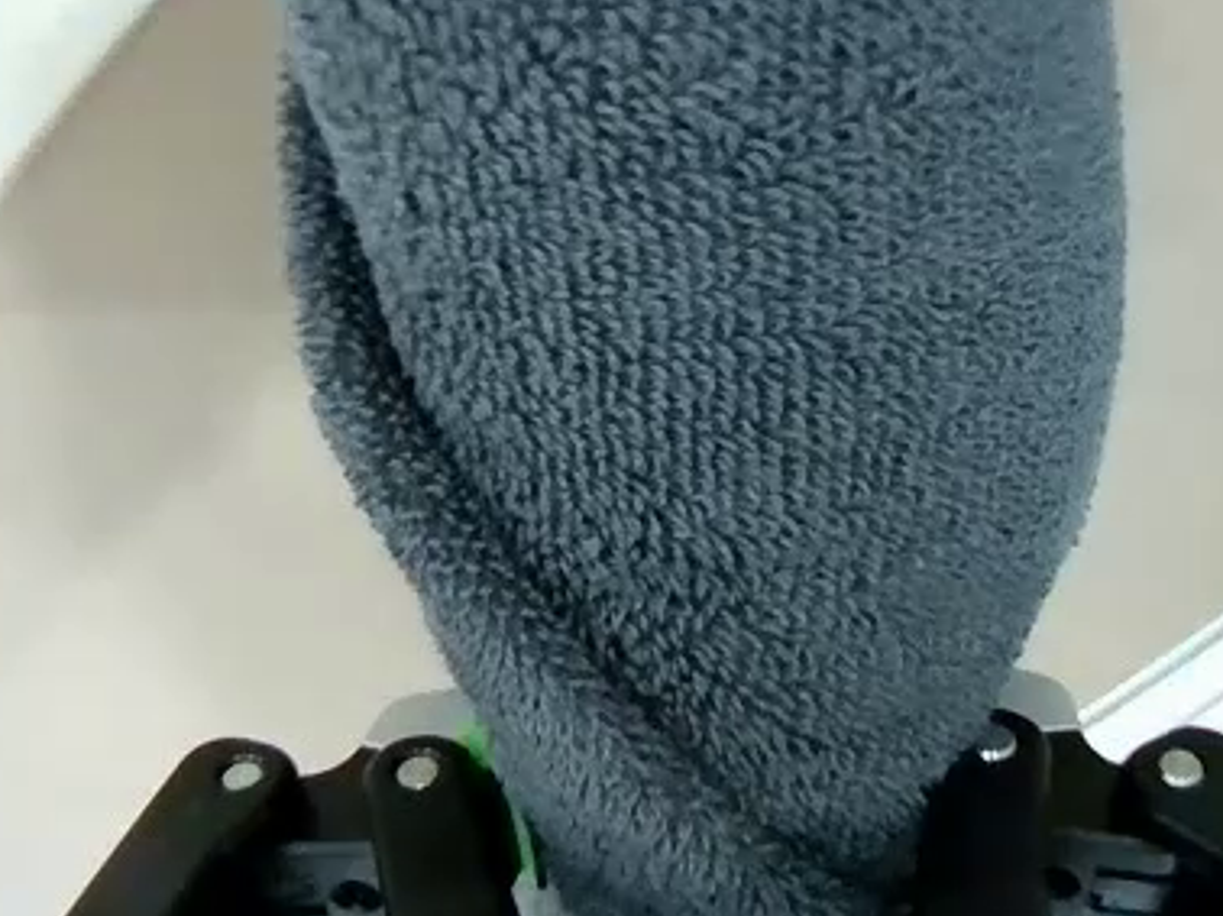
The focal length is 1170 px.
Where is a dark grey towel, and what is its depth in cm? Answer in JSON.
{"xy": [703, 173], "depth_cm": 7.7}
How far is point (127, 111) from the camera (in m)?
0.29
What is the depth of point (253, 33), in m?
0.28
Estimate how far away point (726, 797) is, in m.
0.10
